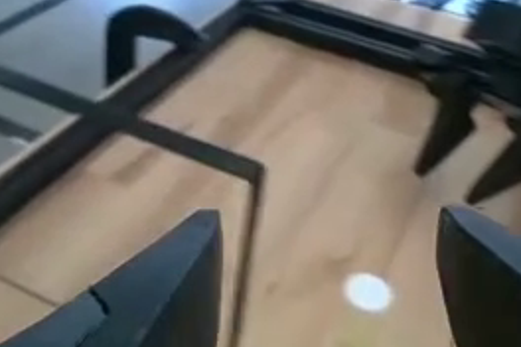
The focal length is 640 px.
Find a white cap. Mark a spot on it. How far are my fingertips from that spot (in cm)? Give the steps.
Where the fingertips would meet: pixel (330, 238), depth ≈ 11.0 cm
White cap: pixel (368, 290), depth ≈ 34.2 cm
Forward = object depth - fingertip depth = 34.2 - 11.0 = 23.2 cm
Right of the fingertips ≈ 4.2 cm
Down from the fingertips ≈ 6.9 cm
Distance = √(forward² + right² + down²) = √(23.2² + 4.2² + 6.9²) = 24.6 cm
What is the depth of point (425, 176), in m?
0.536
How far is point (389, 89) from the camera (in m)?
0.648
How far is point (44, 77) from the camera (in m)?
2.110
